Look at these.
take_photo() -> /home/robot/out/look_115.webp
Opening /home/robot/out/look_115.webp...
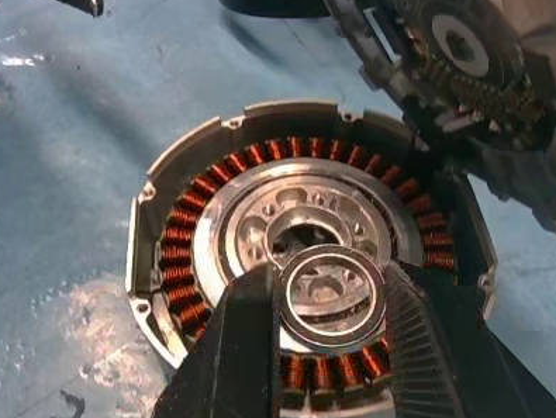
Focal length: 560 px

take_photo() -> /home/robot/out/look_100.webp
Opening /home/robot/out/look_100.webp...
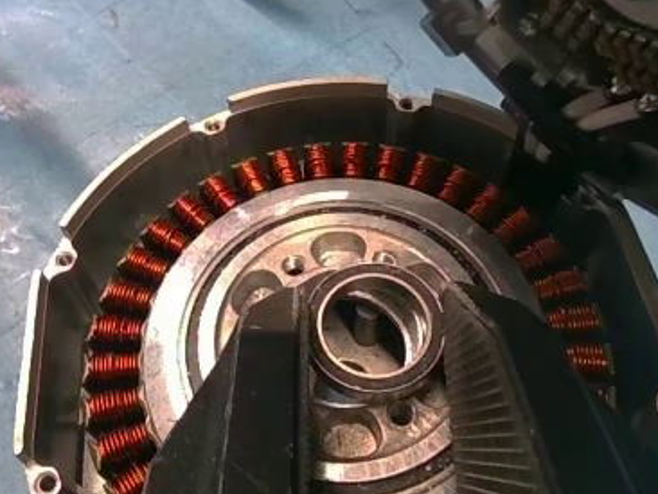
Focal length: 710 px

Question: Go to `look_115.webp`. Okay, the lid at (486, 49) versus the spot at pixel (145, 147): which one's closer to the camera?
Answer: lid at (486, 49)

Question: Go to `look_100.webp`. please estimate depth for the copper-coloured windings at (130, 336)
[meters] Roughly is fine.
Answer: 0.11

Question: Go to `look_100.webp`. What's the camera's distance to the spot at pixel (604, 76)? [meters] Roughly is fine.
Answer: 0.09

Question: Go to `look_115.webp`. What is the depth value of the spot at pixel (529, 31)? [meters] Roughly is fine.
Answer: 0.09

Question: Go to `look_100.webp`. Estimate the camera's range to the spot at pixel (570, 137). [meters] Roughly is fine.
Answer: 0.11

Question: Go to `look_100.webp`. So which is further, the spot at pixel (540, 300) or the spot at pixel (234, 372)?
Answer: spot at pixel (540, 300)

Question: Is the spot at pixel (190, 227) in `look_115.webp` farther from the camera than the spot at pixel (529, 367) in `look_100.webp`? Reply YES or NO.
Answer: YES

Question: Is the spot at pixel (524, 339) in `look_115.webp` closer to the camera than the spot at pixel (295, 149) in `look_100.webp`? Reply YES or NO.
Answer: NO

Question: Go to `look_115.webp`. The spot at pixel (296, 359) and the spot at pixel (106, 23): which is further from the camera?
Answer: spot at pixel (106, 23)

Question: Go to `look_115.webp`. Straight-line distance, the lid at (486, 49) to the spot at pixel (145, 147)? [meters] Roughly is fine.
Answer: 0.13

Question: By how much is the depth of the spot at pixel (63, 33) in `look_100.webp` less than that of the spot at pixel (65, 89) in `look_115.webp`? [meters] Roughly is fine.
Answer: 0.03

